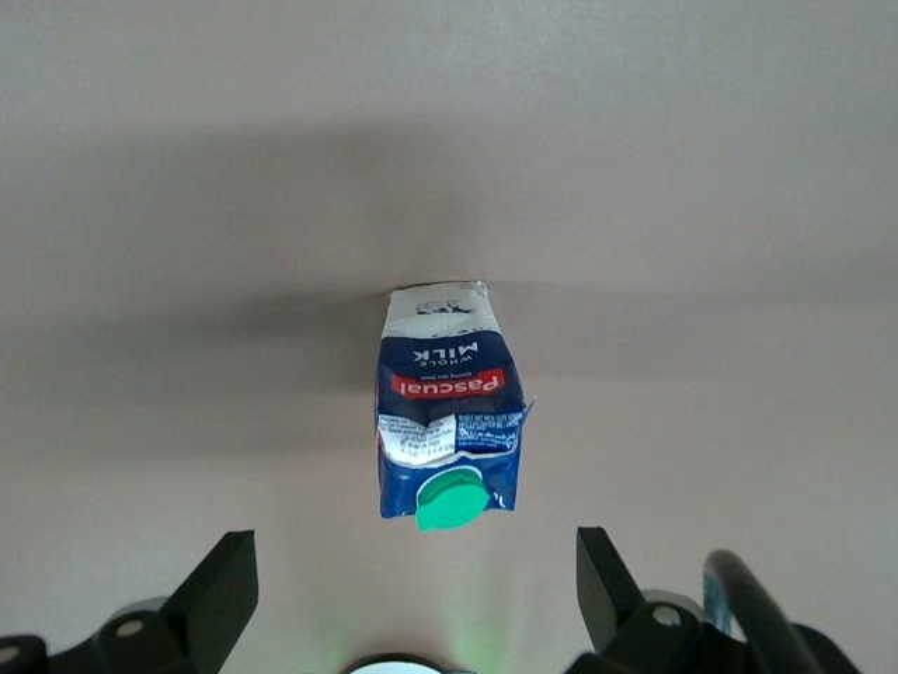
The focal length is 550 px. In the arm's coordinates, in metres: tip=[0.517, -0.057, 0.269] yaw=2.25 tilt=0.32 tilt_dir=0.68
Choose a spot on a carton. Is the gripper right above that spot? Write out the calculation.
Carton: pixel (449, 407)
Where the gripper would land: (432, 266)
Offset right in the picture ≈ 0.011 m
Offset up in the picture ≈ -0.009 m
Picture right, in the arm's axes = (cos(yaw), sin(yaw)) = (cos(2.25), sin(2.25)) = (-0.628, 0.778)
Picture up, in the arm's axes = (-sin(yaw), cos(yaw)) = (-0.778, -0.628)
Move = offset right * picture right + offset up * picture up = 0.011 * (-0.628, 0.778) + (-0.009) * (-0.778, -0.628) = (0.000, 0.014) m
New position = tip + move = (0.517, -0.057) + (0.000, 0.014) = (0.517, -0.043) m
Length of the move = sqrt(0.000^2 + 0.014^2) = 0.014 m
Lined up (within 0.02 m)? 0.014 < 0.02, so yes
